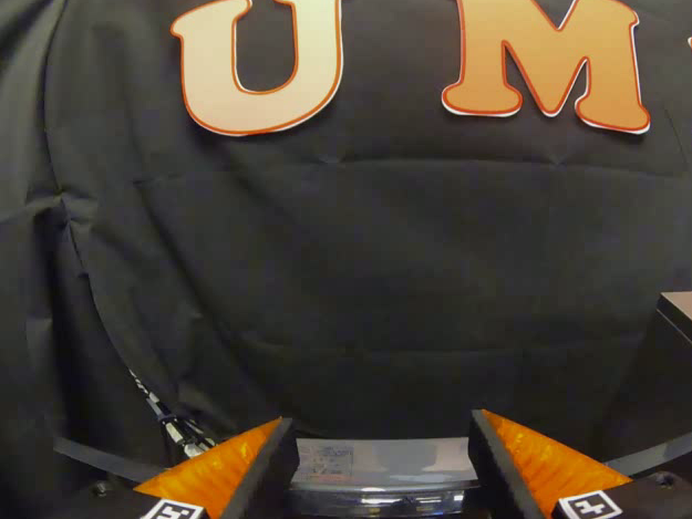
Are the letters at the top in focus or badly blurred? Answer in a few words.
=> Mostly in focus
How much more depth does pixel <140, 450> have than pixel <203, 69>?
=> My estimate is 15 centimetres.
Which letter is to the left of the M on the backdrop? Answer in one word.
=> U
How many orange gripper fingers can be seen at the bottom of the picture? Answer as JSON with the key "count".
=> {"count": 2}
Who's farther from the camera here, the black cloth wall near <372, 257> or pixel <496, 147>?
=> The black cloth wall near <372, 257>, it's more distant.
